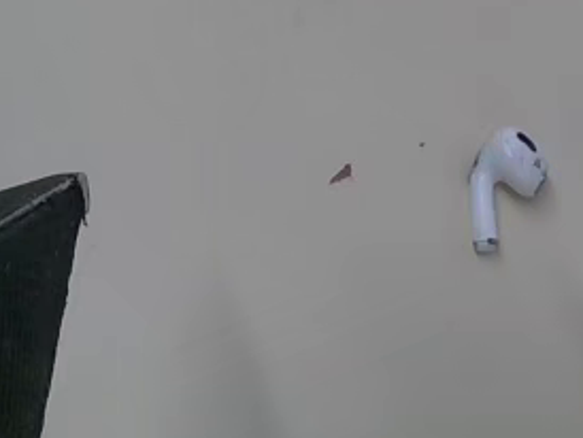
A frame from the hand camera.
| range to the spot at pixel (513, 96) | 21 cm |
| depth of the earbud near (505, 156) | 20 cm |
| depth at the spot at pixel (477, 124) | 21 cm |
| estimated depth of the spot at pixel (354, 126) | 21 cm |
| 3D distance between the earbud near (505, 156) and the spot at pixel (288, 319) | 7 cm |
